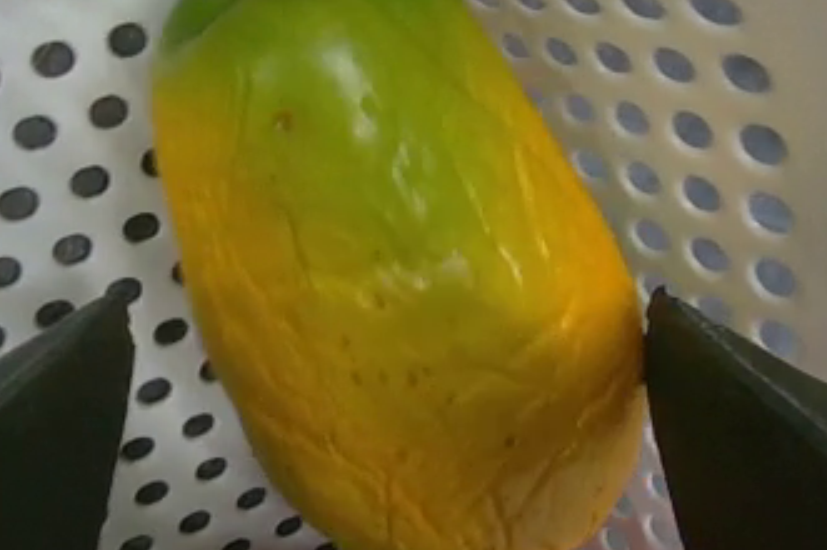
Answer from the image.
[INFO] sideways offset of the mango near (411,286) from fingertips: Right by 4 mm.
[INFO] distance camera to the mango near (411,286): 123 mm.
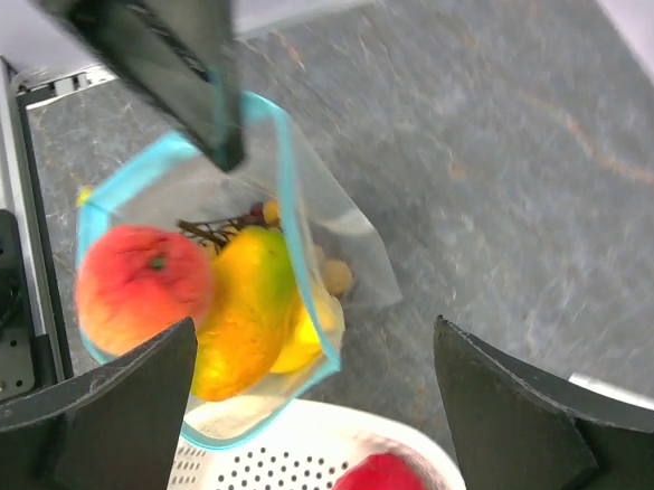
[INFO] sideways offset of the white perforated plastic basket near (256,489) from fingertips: Left by 54 mm.
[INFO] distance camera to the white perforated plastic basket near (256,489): 383 mm.
